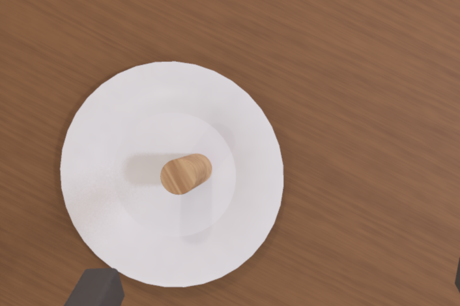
Required end-effector translation to pixel (256, 38)?
A. 19 millimeters to the left, 24 millimeters up and 250 millimeters forward
B. 19 millimeters to the left, 24 millimeters down and 250 millimeters forward

A.

What's the left-right separation from the fingertips to the plate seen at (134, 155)?
A. 121 millimeters to the right
B. 121 millimeters to the left

B.

How far is the plate beyond where the jaws currently end, along the gripper axis?
A. 342 millimeters
B. 218 millimeters
C. 139 millimeters

B.

Left/right offset of the cylinder with respect to the end effector?
A. 66 millimeters to the right
B. 66 millimeters to the left

B.

Is pixel (411, 115) within 50 millimeters of the gripper's line of approach?
A. No
B. Yes

A.

If the hand keeps moving straight where it points, how far until the fingertips are level with the cylinder?
A. 539 millimeters
B. 89 millimeters
C. 296 millimeters
D. 162 millimeters

D.

How far away is pixel (397, 28) from the hand's fingertips?
A. 264 millimeters
B. 125 millimeters
C. 555 millimeters
D. 60 millimeters

A.

